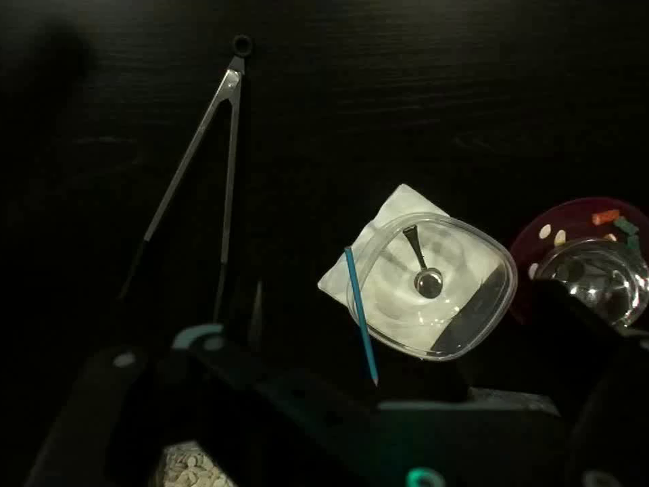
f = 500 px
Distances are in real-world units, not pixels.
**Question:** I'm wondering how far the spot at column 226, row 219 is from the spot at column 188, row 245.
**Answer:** Roughly 2.3 inches.

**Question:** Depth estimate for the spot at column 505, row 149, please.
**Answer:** 22.4 inches or so.

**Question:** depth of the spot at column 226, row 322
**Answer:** Approximately 24.6 inches.

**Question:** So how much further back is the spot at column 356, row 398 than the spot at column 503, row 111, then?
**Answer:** My estimate is 5.3 inches.

